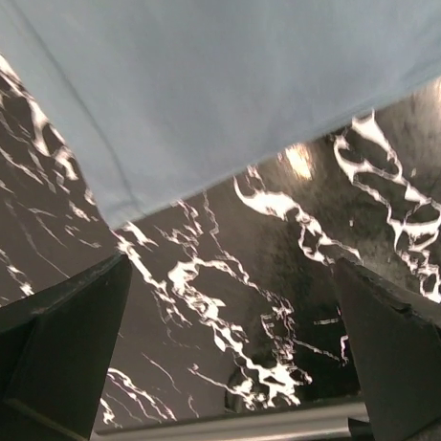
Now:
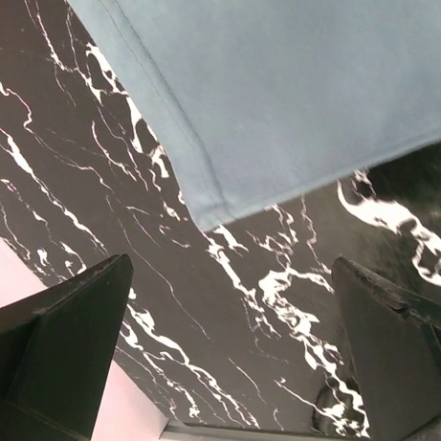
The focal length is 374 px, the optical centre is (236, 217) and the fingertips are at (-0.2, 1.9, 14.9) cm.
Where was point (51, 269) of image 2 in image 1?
out of view
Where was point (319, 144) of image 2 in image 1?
[217, 145]
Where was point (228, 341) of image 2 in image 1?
[141, 336]
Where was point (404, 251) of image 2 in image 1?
[291, 234]
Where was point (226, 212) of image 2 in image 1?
[136, 209]
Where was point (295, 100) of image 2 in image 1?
[194, 107]
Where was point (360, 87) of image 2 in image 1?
[247, 96]
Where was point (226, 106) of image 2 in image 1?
[132, 111]
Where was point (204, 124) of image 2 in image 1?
[111, 127]
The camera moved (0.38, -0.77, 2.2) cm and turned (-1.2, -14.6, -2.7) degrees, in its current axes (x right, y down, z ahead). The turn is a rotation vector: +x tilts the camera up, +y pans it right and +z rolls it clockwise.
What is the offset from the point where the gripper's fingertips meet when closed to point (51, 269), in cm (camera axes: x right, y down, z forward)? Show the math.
In image 1: out of view, so can't triangulate
Depth ≈ 33.3 cm
Right of the camera ≈ -16.7 cm
Down from the camera ≈ 4.6 cm
Offset = (right, down, depth) - fingertips = (-16.7, 4.6, 33.3) - (-0.2, 1.9, 14.9) = (-16.5, 2.7, 18.4) cm
Between the fingers? no
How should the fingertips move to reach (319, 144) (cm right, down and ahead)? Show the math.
In image 1: (217, 145)
Lens distortion: small
Corrected for the turn = (217, 145) rotated by (1.2, 14.6, 2.7) degrees = (317, 137)
Disparity in y = 137 - 144 = -7 px, too small to triangulate
Depth ≈ 16.3 cm
Right of the camera = (x - centre x) × depth / focal length = (319 - 236) × 16.3 / 374 = 3.6 cm
Down from the camera = (y - centre y) × depth / focal length = (144 - 217) × 16.3 / 374 = -3.2 cm
Offset = (right, down, depth) - fingertips = (3.6, -3.2, 16.3) - (-0.2, 1.9, 14.9) = (3.8, -5.1, 1.4) cm
Between the fingers? no
